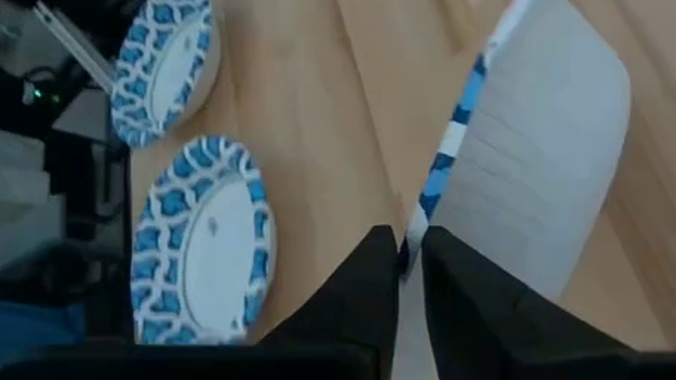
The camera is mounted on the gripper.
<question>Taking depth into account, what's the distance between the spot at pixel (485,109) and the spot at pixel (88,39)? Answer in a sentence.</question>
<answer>That's roughly 0.635 metres.</answer>
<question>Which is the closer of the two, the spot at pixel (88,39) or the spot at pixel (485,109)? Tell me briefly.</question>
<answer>The spot at pixel (485,109), it seems.</answer>
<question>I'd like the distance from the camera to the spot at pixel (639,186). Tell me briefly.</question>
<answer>0.218 metres, roughly.</answer>
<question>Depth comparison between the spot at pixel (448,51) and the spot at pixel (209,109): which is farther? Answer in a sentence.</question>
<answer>The farther one is the spot at pixel (209,109).</answer>
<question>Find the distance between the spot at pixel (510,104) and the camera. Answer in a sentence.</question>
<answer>The depth is 0.114 metres.</answer>
